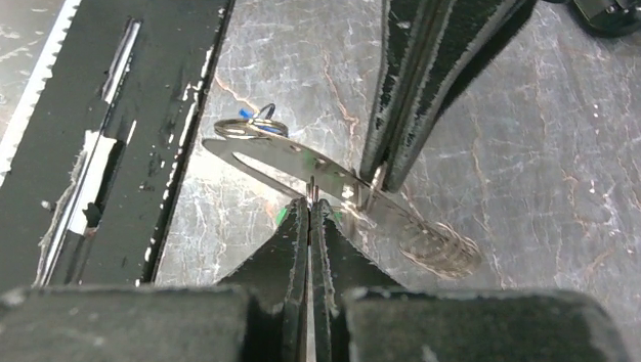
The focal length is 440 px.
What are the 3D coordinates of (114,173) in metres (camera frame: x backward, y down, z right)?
(-0.310, -0.006, -0.146)

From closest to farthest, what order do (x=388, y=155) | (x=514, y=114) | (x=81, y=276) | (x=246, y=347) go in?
1. (x=246, y=347)
2. (x=388, y=155)
3. (x=81, y=276)
4. (x=514, y=114)

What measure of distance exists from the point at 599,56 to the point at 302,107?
0.784 feet

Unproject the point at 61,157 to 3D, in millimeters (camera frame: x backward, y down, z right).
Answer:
(-306, -16, -181)

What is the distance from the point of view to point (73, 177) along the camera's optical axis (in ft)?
0.983

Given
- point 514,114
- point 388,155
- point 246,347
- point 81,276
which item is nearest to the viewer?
point 246,347

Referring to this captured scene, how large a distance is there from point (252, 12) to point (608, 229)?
30.7 centimetres

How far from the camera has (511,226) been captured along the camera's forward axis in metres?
0.306

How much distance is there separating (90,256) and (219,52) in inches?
6.86

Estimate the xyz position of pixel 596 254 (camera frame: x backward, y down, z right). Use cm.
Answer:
(-30.3, 4.9, 18.7)

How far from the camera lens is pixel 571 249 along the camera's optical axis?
0.303 metres

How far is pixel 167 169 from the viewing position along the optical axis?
0.309 meters

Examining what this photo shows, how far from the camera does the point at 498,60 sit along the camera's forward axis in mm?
341

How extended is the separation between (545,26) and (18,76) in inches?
16.18

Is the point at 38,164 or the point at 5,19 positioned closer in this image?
the point at 38,164

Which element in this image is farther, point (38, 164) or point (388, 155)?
point (38, 164)

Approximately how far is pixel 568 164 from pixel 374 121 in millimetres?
252

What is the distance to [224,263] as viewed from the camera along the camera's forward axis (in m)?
0.294

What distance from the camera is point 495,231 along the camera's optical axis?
30.5 centimetres

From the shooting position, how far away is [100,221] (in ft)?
0.979

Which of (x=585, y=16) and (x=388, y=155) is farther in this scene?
(x=585, y=16)

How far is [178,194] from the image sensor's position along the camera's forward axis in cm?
30.7

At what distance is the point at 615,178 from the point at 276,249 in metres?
0.312
